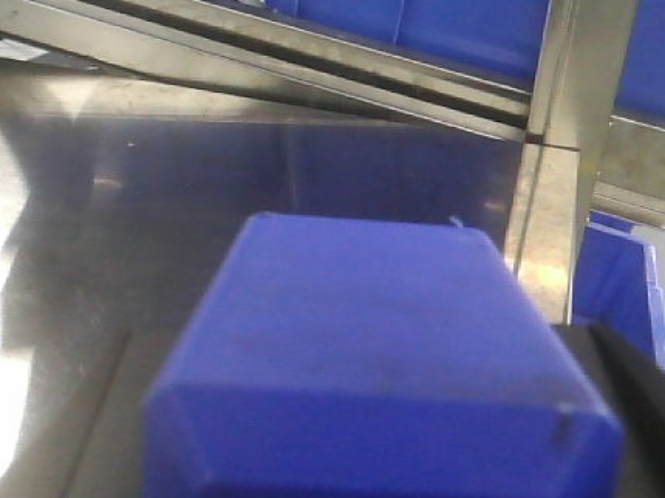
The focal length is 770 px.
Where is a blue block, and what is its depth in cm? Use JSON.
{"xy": [367, 401], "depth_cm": 7.0}
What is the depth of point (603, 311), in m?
1.16
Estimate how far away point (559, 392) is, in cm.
7.1
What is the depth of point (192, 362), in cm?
7.5
